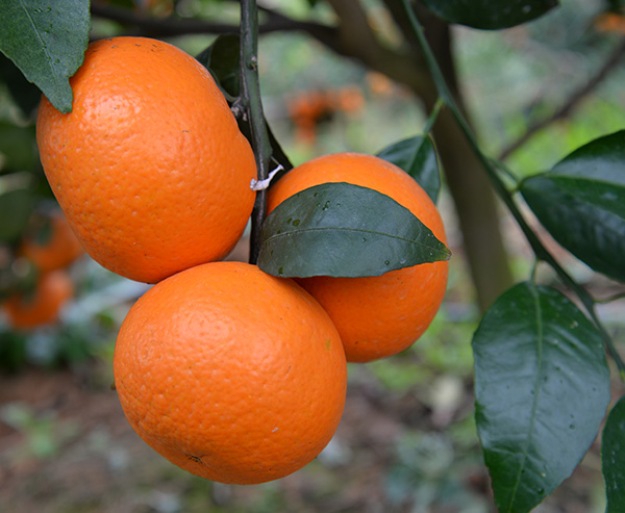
Which has the lower depth value, the leaf stem near (433, 117) or the spot at pixel (61, 76)?
Should be the spot at pixel (61, 76).
The spot at pixel (276, 295) closer than 20 inches to the lens?
yep
Give me the direct distance from the ripe orange near (147, 160) to the green leaf near (344, 235). Give it in inches.
Close to 2.4 inches.
The green leaf near (344, 235) — depth in inches?
About 9.9 inches from the camera.
If I drew a straight line from the leaf stem near (433, 117) to the spot at pixel (215, 407), how long would it be in inches?
I'd say 6.2 inches.
camera to the ripe orange near (147, 160) distance pls
Give it in inches.
Close to 9.8 inches.
I need the actual distance from the spot at pixel (276, 295) to the spot at pixel (61, 76), not the on-screen one. Give it in inches.
3.5 inches
